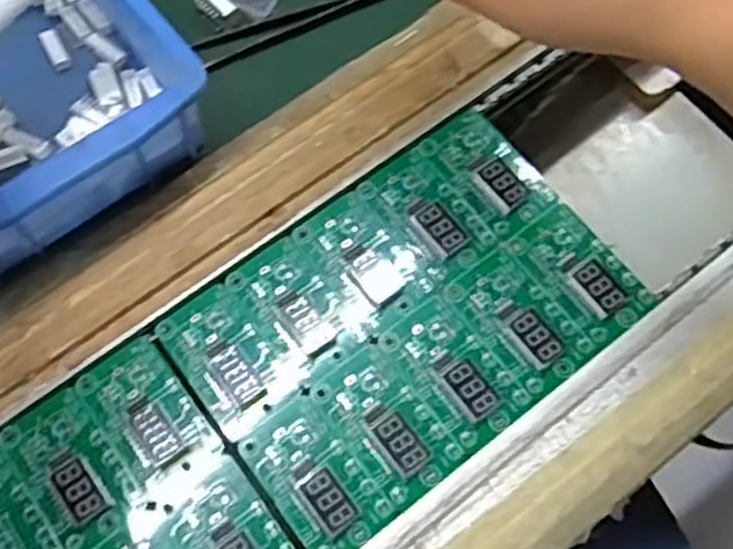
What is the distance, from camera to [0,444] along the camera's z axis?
1.126 feet

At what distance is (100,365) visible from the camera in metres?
0.358

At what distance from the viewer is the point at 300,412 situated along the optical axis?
35.4 centimetres

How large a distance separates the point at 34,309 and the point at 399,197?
0.170 metres

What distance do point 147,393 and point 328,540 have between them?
9.7cm

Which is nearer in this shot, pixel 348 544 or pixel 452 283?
pixel 348 544

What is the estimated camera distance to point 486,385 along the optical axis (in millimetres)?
357

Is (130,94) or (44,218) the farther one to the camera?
(130,94)

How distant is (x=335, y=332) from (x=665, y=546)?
0.285 m

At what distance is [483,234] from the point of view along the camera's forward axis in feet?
1.266

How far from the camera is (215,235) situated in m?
0.373

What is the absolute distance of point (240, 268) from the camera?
37.5 cm

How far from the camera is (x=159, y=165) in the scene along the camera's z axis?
14.32 inches

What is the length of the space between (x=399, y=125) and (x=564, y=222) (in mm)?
89

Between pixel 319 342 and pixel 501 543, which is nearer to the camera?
pixel 501 543

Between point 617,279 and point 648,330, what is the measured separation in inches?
1.03

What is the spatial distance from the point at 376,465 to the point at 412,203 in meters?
0.120

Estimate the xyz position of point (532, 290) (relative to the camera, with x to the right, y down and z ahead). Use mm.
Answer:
(73, 7, 377)

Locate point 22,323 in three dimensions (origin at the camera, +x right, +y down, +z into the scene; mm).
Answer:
(-146, 21, 352)

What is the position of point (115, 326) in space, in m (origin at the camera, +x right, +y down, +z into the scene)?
(-0.109, 0.022, 0.361)

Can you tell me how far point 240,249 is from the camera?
0.377 metres
